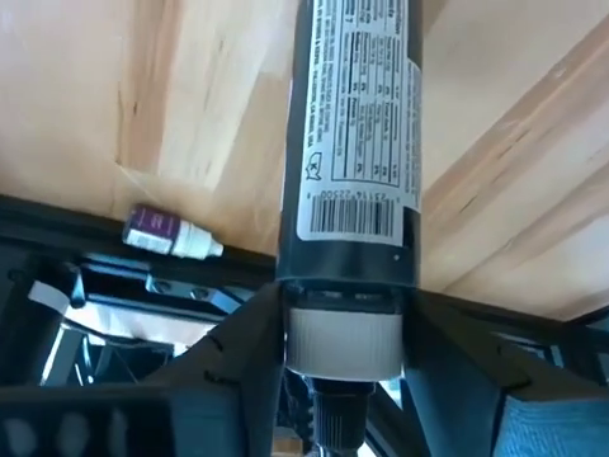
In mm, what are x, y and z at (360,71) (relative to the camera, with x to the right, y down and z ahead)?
(13, -36, 94)

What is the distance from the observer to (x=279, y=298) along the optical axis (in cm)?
9.3

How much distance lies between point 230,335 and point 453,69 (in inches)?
4.59

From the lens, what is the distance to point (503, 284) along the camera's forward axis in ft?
0.844

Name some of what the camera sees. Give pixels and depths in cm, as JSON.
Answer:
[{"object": "small purple bottle", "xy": [166, 231], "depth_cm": 19.3}]

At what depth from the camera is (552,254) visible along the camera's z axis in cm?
23.0

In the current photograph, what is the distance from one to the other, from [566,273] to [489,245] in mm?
66

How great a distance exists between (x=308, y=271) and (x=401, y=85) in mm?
48

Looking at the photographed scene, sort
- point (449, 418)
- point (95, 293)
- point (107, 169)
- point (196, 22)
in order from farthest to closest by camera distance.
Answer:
point (95, 293) > point (107, 169) > point (196, 22) > point (449, 418)

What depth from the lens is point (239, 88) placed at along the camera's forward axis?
14.5 centimetres

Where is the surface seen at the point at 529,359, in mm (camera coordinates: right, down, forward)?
(37, 22, 67)

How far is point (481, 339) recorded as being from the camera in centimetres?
7.5

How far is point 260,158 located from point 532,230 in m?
0.145

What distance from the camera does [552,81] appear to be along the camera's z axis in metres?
0.141

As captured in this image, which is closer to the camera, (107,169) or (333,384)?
(333,384)

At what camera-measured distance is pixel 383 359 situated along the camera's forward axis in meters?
0.086

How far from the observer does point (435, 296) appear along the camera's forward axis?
0.265 m

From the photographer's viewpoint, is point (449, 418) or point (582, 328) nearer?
point (449, 418)
